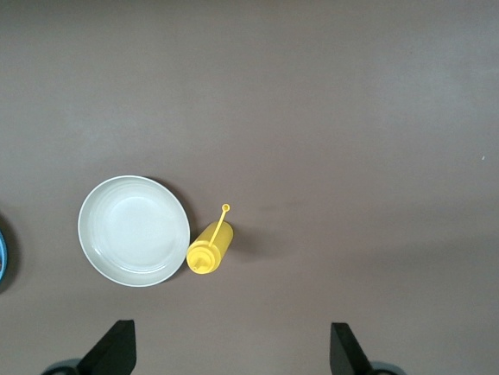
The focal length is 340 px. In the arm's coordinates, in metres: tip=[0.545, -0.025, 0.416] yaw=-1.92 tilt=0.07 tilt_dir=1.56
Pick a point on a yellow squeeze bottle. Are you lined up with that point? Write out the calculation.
Yellow squeeze bottle: pixel (206, 251)
Going straight down, the gripper lands at: (266, 209)
Offset right in the picture ≈ -0.073 m
Offset up in the picture ≈ -0.034 m
Picture right, in the arm's axes = (cos(yaw), sin(yaw)) = (cos(-1.92), sin(-1.92)) = (-0.342, -0.940)
Picture up, in the arm's axes = (-sin(yaw), cos(yaw)) = (0.940, -0.342)
Move = offset right × picture right + offset up × picture up = -0.073 × (-0.342, -0.940) + (-0.034) × (0.940, -0.342) = (-0.007, 0.080) m
New position = tip + move = (0.545, -0.025) + (-0.007, 0.080) = (0.538, 0.055) m
Distance to move = √((-0.007)² + 0.080²) = 0.080 m
Lined up (within 0.02 m)? 0.080 ≥ 0.02, so no
